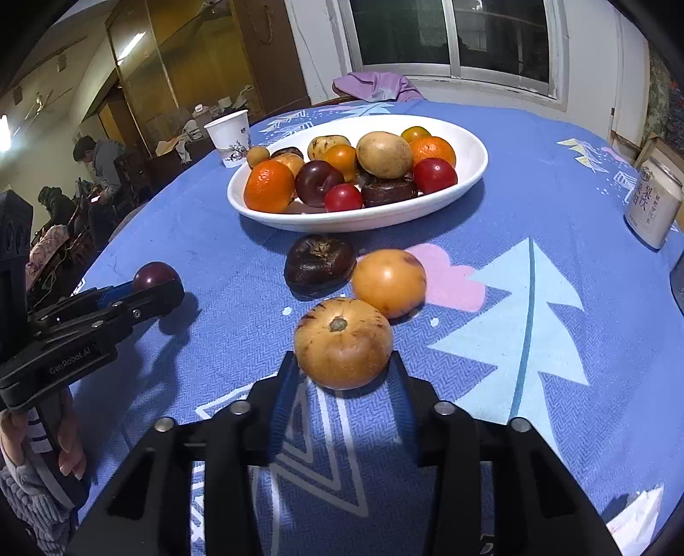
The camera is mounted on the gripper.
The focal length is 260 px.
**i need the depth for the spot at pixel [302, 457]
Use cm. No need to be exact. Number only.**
11

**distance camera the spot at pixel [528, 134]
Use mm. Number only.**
301

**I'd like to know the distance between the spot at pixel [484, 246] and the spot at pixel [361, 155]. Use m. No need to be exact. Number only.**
0.11

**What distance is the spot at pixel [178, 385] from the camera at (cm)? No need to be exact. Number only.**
14

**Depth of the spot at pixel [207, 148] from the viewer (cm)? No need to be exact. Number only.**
104

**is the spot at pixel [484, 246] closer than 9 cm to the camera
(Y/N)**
N

